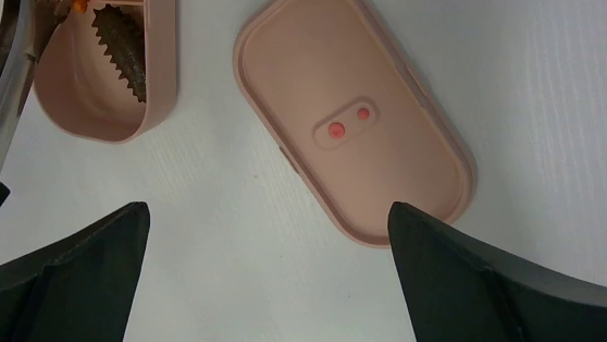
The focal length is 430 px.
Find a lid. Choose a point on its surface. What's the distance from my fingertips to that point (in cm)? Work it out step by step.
Where the fingertips would meet: at (266, 210), depth ≈ 14.9 cm
Lid: at (355, 107), depth ≈ 27.8 cm
Forward = object depth - fingertip depth = 27.8 - 14.9 = 12.9 cm
Right of the fingertips ≈ 5.6 cm
Down from the fingertips ≈ -5.0 cm
Distance = √(forward² + right² + down²) = √(12.9² + 5.6² + (-5.0)²) = 14.9 cm
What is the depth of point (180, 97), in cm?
32.4
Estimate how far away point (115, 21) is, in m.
0.291
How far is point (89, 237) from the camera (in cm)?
10.7
